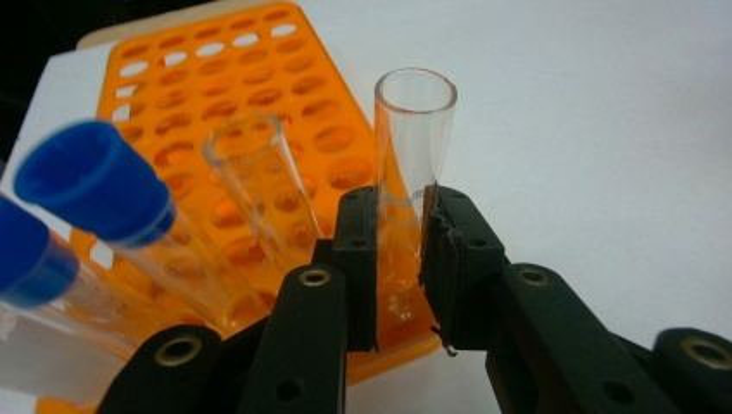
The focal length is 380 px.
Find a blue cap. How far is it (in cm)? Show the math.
Location: (128, 214)
Edge pixels: (79, 227), (124, 141)
Size in the image = sqrt((124 - 79)**2 + (227 - 141)**2) = 97 px
True size ~ 1.6 cm
Distance = focal length * true size / size in the image = 380 * 1.6 / 97 = 6.3 cm
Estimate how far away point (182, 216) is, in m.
0.079
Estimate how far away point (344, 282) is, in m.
0.070
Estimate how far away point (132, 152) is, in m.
0.063
